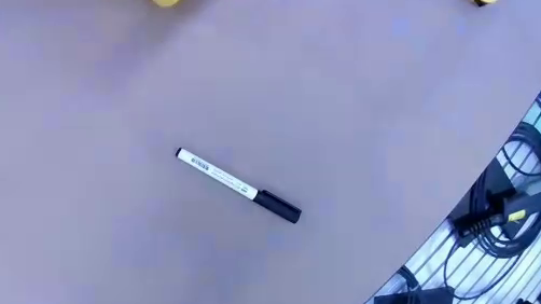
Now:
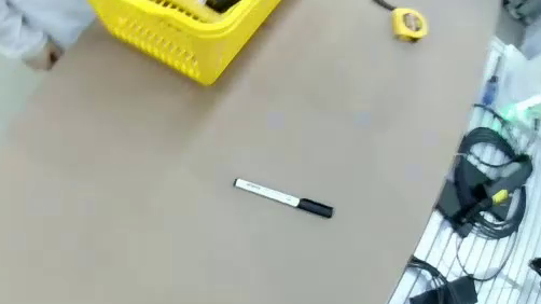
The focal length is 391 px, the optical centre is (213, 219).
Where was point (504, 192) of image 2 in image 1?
[523, 212]
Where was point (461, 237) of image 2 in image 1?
[457, 246]
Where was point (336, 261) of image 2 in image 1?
[287, 275]
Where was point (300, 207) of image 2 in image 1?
[257, 202]
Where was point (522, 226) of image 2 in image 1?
[526, 252]
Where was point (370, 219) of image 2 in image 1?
[345, 232]
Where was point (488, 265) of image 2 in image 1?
[474, 283]
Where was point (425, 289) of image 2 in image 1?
[393, 291]
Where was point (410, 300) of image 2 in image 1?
[374, 300]
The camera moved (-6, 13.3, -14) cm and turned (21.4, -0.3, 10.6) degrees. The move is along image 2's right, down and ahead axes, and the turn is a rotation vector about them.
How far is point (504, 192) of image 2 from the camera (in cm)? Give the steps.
Same point in image 1: (523, 212)
Lens distortion: too large to triangulate
Depth ≈ 61.8 cm
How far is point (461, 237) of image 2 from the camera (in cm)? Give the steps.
Same point in image 1: (457, 246)
Lens distortion: too large to triangulate
Depth ≈ 65.5 cm
